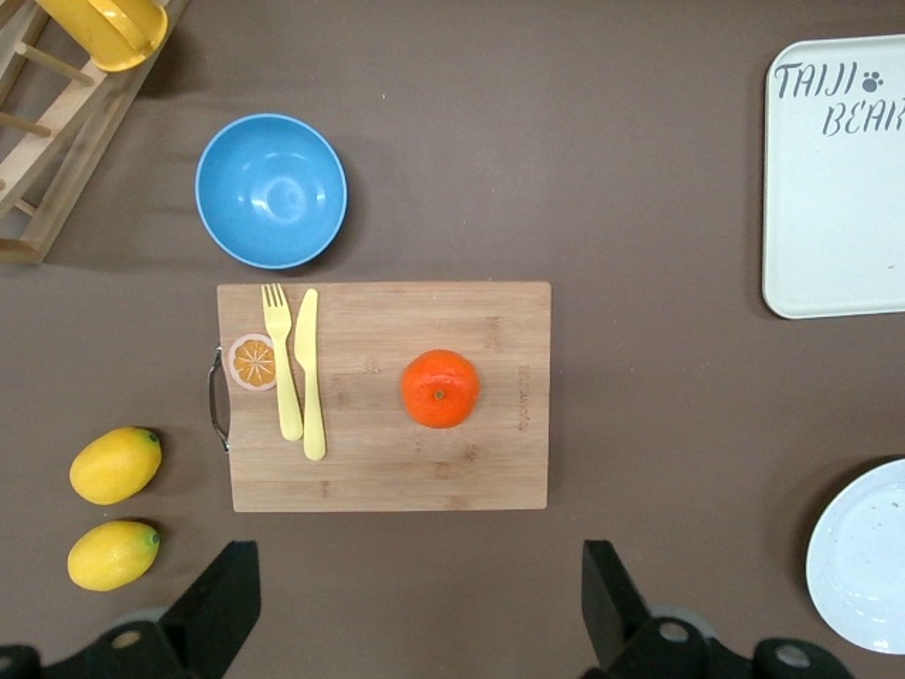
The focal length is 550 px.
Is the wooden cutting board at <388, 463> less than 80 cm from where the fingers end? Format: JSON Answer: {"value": true}
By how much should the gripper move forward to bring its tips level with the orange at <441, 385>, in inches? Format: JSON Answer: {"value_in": 13.1}
